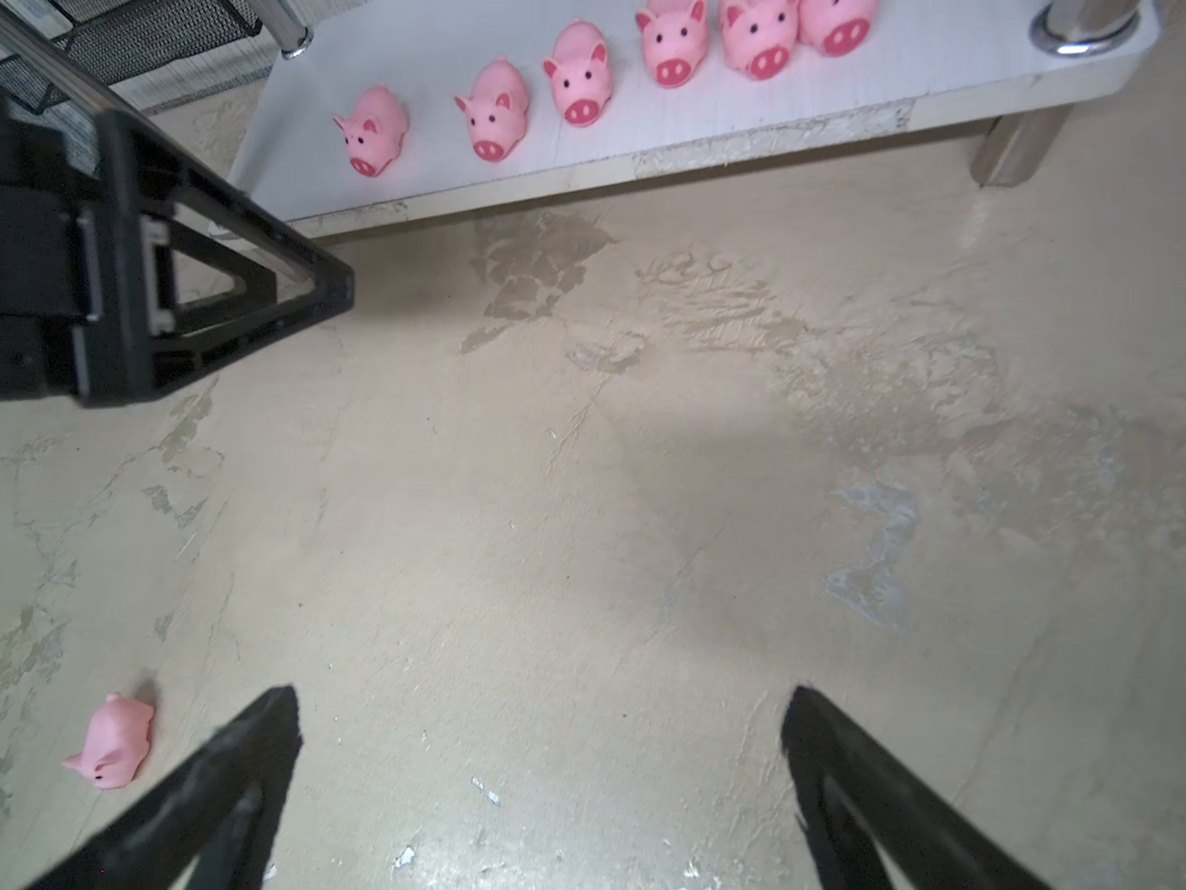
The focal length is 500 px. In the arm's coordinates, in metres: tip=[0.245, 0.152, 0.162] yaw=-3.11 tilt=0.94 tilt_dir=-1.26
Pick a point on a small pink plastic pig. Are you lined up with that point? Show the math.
Small pink plastic pig: pixel (118, 730)
Going straight down, the gripper lands at: (656, 697)
Offset right in the image ≈ -0.312 m
Offset up in the image ≈ -0.018 m
Image right, in the arm's axes = (cos(yaw), sin(yaw)) = (cos(-3.11), sin(-3.11)) = (-1.000, -0.032)
Image up, in the arm's axes = (-sin(yaw), cos(yaw)) = (0.032, -1.000)
Move = offset right · image right + offset up · image up = -0.312 · (-1.000, -0.032) + (-0.018) · (0.032, -1.000) = (0.311, 0.028) m
Target = tip + move = (0.245, 0.152) + (0.311, 0.028) = (0.556, 0.180) m
Distance to move = √(0.311² + 0.028²) = 0.312 m
Lined up (within 0.02 m)? 0.312 ≥ 0.02, so no
